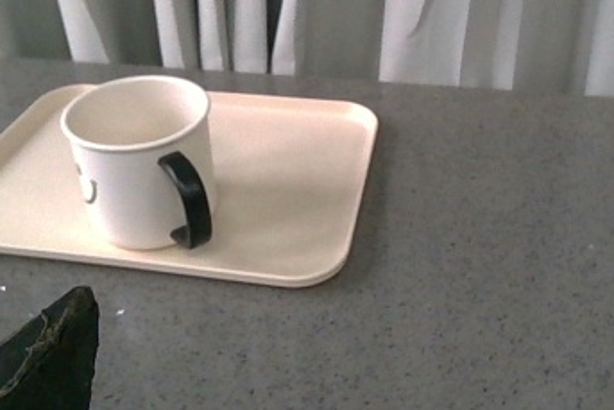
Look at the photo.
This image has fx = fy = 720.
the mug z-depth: 44 cm.
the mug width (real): 8 cm.
